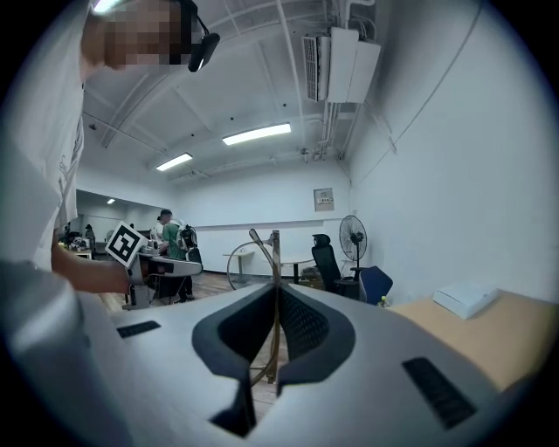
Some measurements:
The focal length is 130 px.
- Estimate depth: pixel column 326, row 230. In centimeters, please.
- The camera is 304.1 cm from pixel column 326, row 230.
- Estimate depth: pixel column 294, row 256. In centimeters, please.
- The camera is 217.5 cm from pixel column 294, row 256.
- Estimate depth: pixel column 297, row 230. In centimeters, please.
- The camera is 317.5 cm from pixel column 297, row 230.
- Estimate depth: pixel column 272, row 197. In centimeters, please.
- The camera is 332.4 cm from pixel column 272, row 197.
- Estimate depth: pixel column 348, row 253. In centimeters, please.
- The camera is 224.4 cm from pixel column 348, row 253.
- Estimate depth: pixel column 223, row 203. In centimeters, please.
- The camera is 358.5 cm from pixel column 223, row 203.
